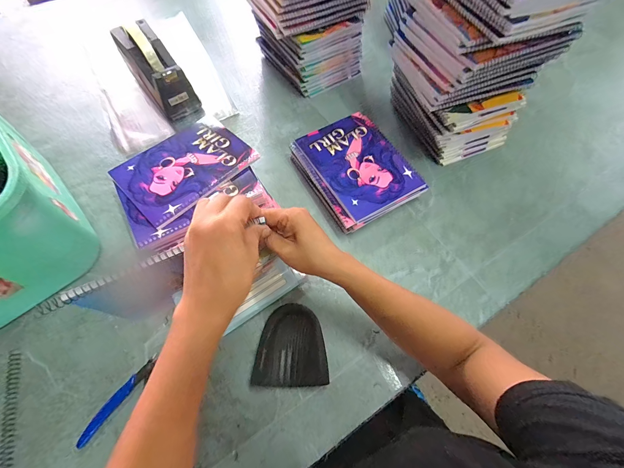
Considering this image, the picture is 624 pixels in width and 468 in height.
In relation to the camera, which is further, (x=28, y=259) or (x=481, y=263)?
(x=481, y=263)

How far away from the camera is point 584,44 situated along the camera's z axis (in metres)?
0.862

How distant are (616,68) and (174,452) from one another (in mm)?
1334

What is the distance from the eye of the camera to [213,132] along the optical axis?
517 mm

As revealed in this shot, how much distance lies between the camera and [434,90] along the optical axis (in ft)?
1.512

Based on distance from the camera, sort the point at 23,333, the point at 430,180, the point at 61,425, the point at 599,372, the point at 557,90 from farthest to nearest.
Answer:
the point at 599,372, the point at 557,90, the point at 430,180, the point at 23,333, the point at 61,425

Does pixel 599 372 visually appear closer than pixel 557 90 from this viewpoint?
No

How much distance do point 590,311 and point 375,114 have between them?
5.549 feet

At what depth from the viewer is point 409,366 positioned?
1.378ft

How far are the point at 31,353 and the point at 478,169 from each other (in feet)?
2.626

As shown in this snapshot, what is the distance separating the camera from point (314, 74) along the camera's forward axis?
2.057ft

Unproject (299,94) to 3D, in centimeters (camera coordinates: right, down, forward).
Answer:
(-2.8, -31.3, 65.7)

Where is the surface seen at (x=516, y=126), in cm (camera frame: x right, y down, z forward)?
(43.1, -22.5, 61.5)

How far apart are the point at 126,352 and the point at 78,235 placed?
184 millimetres

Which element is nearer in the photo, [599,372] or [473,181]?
[473,181]

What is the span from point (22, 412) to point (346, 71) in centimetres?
81.2

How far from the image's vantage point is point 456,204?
541 mm

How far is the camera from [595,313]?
1.505 metres

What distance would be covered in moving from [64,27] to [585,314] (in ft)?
7.794

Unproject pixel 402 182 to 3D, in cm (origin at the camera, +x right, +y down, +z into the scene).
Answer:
(15.4, -8.8, 49.8)

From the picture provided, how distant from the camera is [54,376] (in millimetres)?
398

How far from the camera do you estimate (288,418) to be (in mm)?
386

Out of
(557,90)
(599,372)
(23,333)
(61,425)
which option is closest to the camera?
(61,425)
